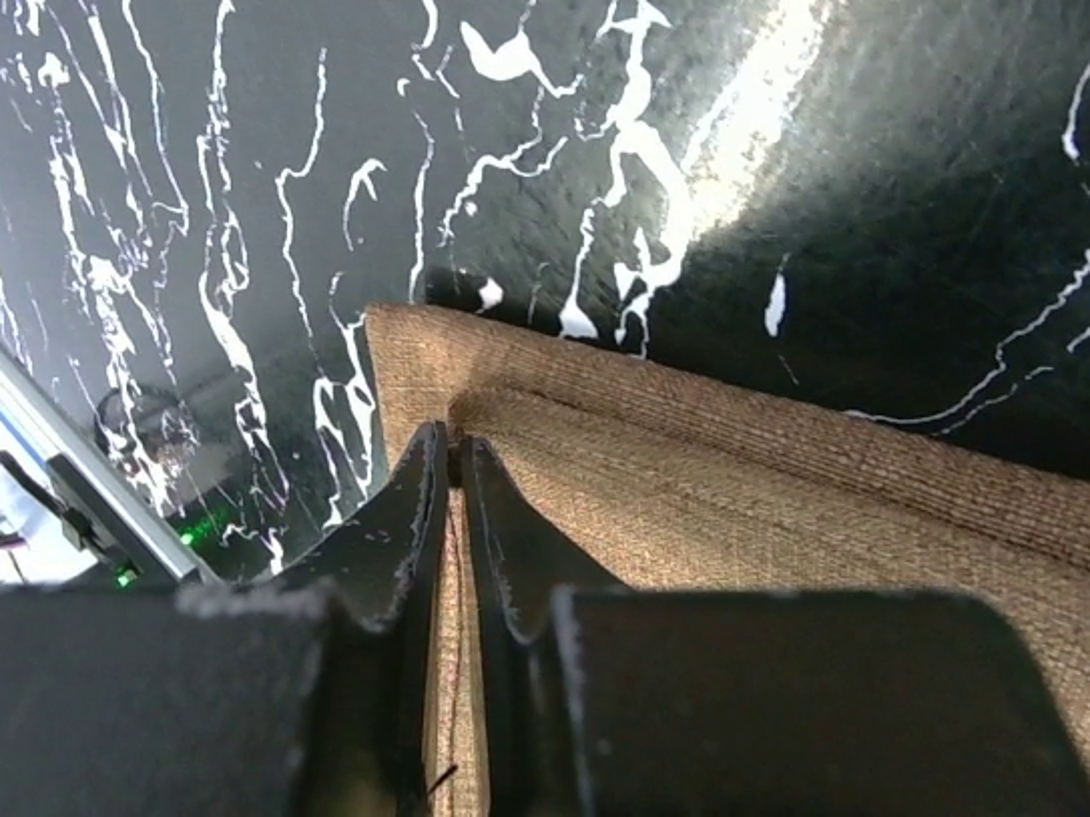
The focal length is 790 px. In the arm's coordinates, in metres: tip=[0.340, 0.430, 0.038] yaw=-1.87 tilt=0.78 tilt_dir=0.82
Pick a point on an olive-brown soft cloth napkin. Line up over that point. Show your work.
Olive-brown soft cloth napkin: at (689, 480)
Spot straight below the gripper: (489, 421)
Offset right in the picture ≈ 0.041 m
Offset up in the picture ≈ 0.006 m (as if seen from straight overhead; perspective puts the point's pixel below the landing spot)
Picture right, in the arm's axes = (cos(yaw), sin(yaw)) = (cos(-1.87), sin(-1.87)) = (-0.295, -0.956)
Picture up, in the arm's axes = (-sin(yaw), cos(yaw)) = (0.956, -0.295)
Move = offset right * picture right + offset up * picture up = 0.041 * (-0.295, -0.956) + 0.006 * (0.956, -0.295) = (-0.006, -0.041) m
Target = tip + move = (0.340, 0.430) + (-0.006, -0.041) = (0.334, 0.389) m
Length of the move = sqrt((-0.006)^2 + (-0.041)^2) = 0.041 m
Already lined up (within 0.02 m)? 0.041 >= 0.02, so no
